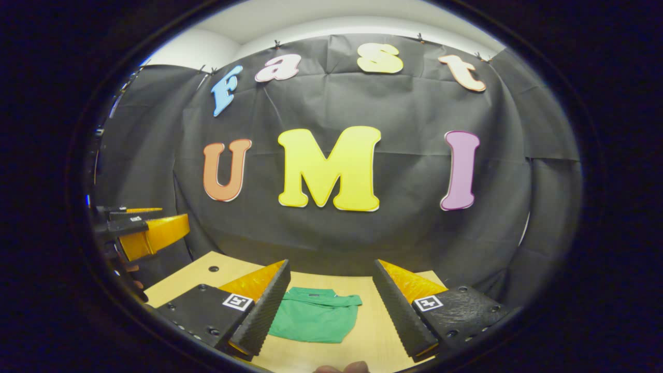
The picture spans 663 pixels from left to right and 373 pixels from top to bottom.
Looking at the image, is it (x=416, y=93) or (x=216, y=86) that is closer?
(x=416, y=93)

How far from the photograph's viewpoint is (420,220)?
0.485m

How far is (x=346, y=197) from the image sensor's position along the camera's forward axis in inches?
20.44

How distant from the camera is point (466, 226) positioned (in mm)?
453

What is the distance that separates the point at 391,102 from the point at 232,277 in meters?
0.966

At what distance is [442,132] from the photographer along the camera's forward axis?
441 mm

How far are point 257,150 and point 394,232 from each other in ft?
1.936

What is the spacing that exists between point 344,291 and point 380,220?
331 millimetres

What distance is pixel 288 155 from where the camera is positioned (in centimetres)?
53.7

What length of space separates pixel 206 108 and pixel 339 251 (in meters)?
1.029

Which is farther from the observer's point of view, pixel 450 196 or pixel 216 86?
pixel 216 86

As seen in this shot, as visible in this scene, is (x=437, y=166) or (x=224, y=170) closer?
(x=437, y=166)

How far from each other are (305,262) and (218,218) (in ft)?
1.496

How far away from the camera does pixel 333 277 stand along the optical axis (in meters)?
0.603

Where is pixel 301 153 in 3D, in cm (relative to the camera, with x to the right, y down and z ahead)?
(-10.2, -13.9, 52.8)

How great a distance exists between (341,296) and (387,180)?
0.478 metres

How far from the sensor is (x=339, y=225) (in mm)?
536

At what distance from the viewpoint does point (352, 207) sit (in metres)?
0.519

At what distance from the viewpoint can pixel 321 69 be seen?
48.3cm

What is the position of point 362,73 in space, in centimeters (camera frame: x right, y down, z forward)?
(11.3, -49.8, 46.4)

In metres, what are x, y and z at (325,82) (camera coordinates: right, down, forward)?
(-0.028, -0.451, 0.489)
